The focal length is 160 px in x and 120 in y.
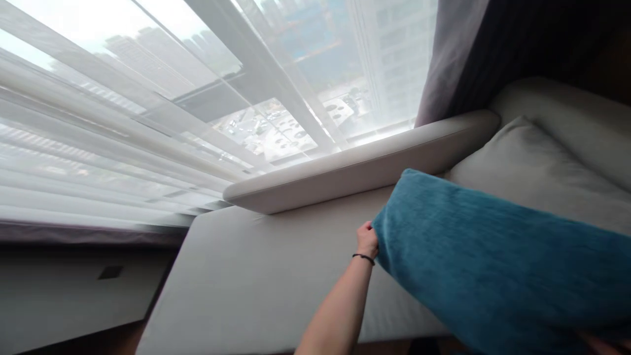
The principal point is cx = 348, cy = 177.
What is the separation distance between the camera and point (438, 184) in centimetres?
37.0

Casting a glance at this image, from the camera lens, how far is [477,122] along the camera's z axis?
0.600 meters

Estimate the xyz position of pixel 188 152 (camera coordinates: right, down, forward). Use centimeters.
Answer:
(-64.7, -13.2, 64.0)

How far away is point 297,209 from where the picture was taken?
2.897 feet

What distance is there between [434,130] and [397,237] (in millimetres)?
520

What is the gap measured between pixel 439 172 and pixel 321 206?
649mm

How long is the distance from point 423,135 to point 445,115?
0.118 m

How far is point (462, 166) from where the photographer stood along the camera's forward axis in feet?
1.889

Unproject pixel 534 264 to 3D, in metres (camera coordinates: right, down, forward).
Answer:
(0.242, 0.151, 0.206)

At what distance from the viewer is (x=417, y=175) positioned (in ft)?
1.372

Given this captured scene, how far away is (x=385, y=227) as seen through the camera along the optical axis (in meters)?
0.394

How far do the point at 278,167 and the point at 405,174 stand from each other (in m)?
0.723

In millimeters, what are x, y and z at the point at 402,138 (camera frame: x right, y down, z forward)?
(199, -192, 589)

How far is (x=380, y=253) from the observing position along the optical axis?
397mm

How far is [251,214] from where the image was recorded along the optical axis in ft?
3.056

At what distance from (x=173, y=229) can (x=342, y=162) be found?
1.748m

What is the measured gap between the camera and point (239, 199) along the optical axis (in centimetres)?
76.0
